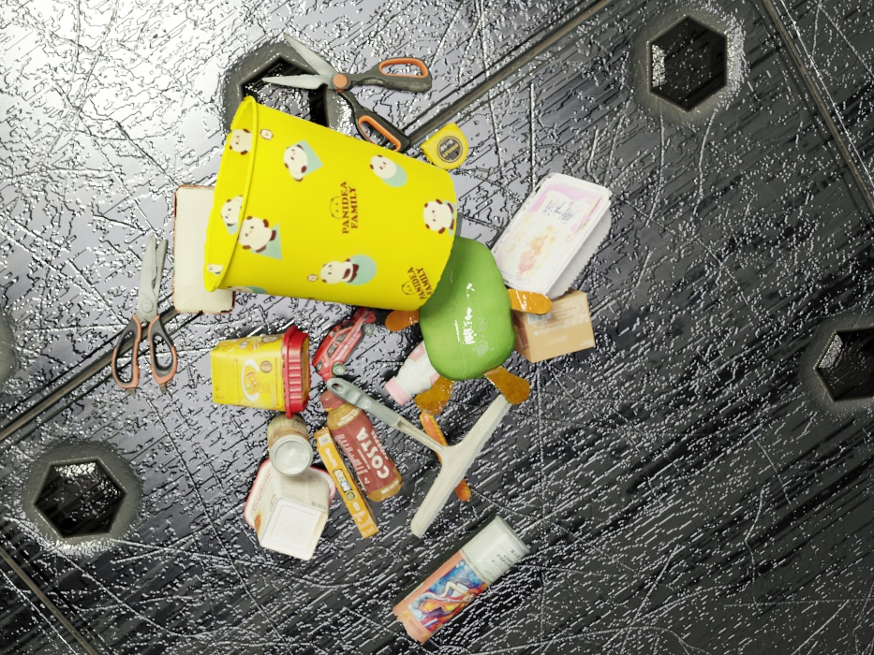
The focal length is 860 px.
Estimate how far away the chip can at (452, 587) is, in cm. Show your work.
Opposite edges: (405, 628), (514, 532)
Real span across the view ≈ 21.8 cm
Span in the image = √((514 - 405)² + (628 - 532)²) = 145 px
Distance = focal length × real span / span in the image = 860 × 21.8 / 145 = 129.3 cm
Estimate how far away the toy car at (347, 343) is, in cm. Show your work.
Opposite edges: (368, 308), (317, 374)
Real span across the view ≈ 11.6 cm
Span in the image = √((368 - 317)² + (374 - 308)²) = 83 px
Distance = focal length × real span / span in the image = 860 × 11.6 / 83 = 120.2 cm
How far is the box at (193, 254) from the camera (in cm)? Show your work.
Opposite edges: (202, 185), (202, 313)
Real span across the view ≈ 17.0 cm
Span in the image = 313 - 185 = 128 px
Distance = focal length × real span / span in the image = 860 × 17.0 / 128 = 114.2 cm
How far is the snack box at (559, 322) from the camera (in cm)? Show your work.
Opposite edges: (515, 338), (591, 317)
Real span across the view ≈ 11.0 cm
Span in the image = √((591 - 515)² + (338 - 317)²) = 79 px
Distance = focal length × real span / span in the image = 860 × 11.0 / 79 = 119.7 cm
